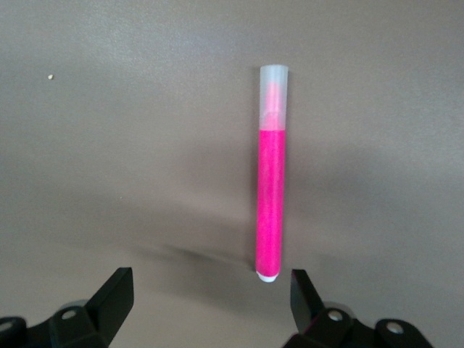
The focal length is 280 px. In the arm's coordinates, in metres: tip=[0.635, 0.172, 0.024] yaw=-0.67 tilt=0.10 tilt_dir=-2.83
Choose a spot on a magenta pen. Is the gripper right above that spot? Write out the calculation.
Magenta pen: pixel (272, 98)
Where the gripper would land: (219, 255)
Error right in the image ≈ 0.033 m
Error up in the image ≈ 0.102 m
Image right, in the arm's axes = (cos(yaw), sin(yaw)) = (cos(-0.67), sin(-0.67)) = (0.784, -0.621)
Image up, in the arm's axes = (-sin(yaw), cos(yaw)) = (0.621, 0.784)
Move = error right × image right + error up × image up = 0.033 × (0.784, -0.621) + 0.102 × (0.621, 0.784) = (0.089, 0.059) m
New position = tip + move = (0.635, 0.172) + (0.089, 0.059) = (0.724, 0.231) m
Distance to move = √(0.089² + 0.059²) = 0.107 m
Lined up (within 0.02 m)? 0.107 ≥ 0.02, so no
